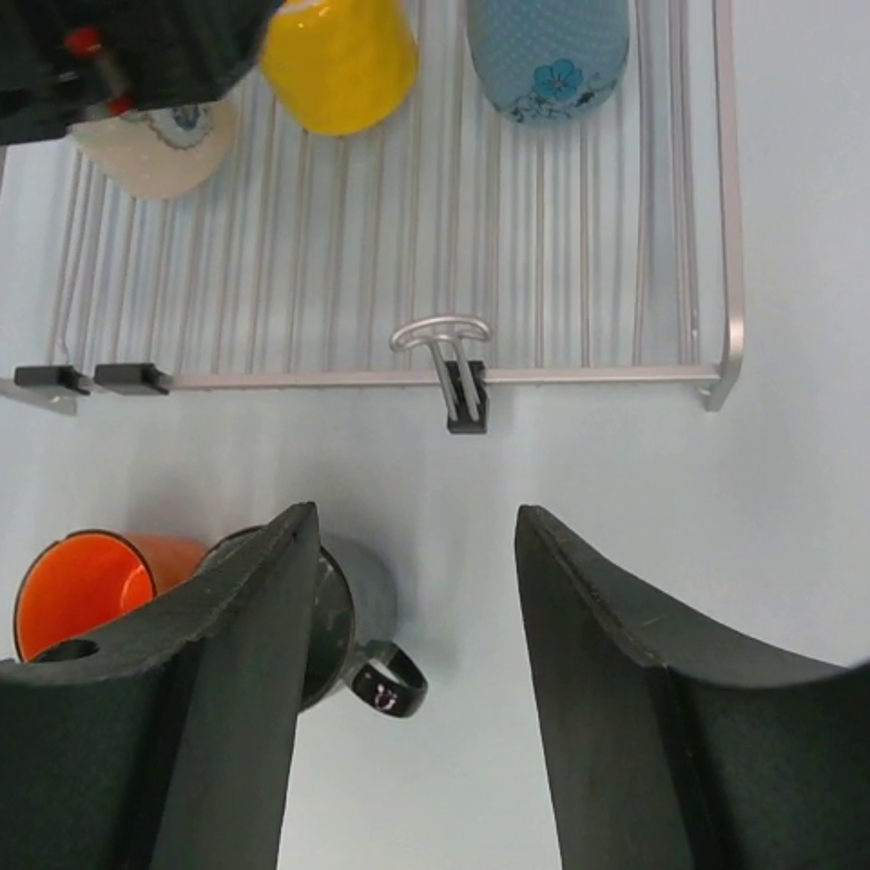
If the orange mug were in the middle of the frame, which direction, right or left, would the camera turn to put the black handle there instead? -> right
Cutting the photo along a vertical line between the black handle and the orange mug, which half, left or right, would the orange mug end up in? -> left
